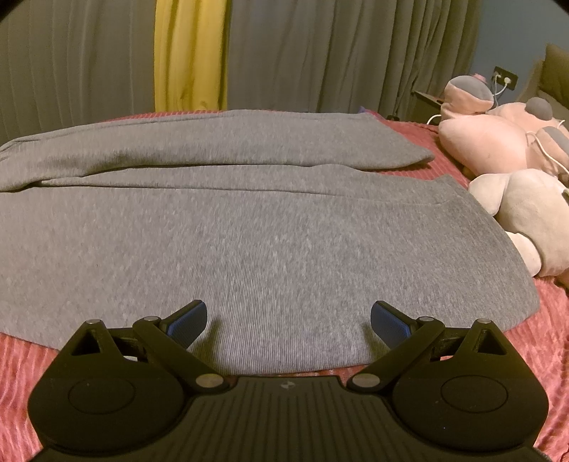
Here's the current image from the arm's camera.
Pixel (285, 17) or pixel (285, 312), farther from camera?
pixel (285, 17)
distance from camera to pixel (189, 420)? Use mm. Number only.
42
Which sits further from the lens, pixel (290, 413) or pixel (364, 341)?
pixel (364, 341)
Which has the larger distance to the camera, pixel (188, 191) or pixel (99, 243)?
pixel (188, 191)
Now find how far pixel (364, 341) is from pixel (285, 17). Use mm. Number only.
1204
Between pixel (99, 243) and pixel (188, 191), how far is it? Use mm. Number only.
101
